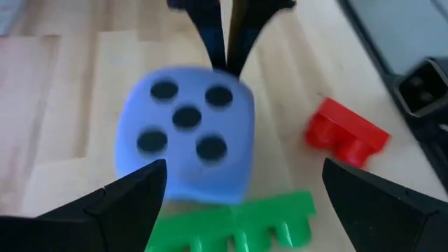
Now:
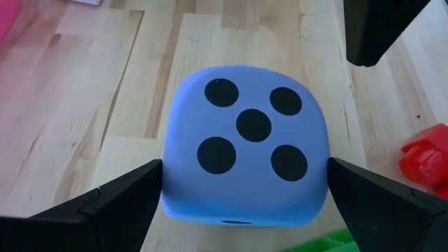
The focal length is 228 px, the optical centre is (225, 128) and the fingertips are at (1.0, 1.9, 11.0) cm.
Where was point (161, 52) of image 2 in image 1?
[80, 74]
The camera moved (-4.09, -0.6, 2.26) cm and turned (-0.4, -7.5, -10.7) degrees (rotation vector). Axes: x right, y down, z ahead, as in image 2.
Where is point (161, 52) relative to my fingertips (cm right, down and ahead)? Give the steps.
Match in image 1: (80, 74)
Lens distortion: small
Corrected for the turn = (80, 74) rotated by (0.4, 7.5, 10.7) degrees = (130, 54)
Shift in x = 130 − 161 = -31 px
Pixels from centre = 130 − 225 = -95 px
Depth = (focal length × move right − pixels from centre × move ahead) / shift = (228 × (-4.09) − (-95) × 2.26) / (-31) = (-932.52 − (-214.7)) / (-31) = -717.82 / (-31) = 23.2 cm
Right of the camera = (x − centre x) × depth / focal length = (161 − 225) × 23.2 / 228 = -6.5 cm
Down from the camera = (y − centre y) × depth / focal length = (52 − 128) × 23.2 / 228 = -7.7 cm
From the fingertips = (right, down, depth) − fingertips = (-6.5, -7.7, 23.2) − (1.0, 1.9, 11.0) = (-7.5, -9.6, 12.2) cm
Between the fingers? no
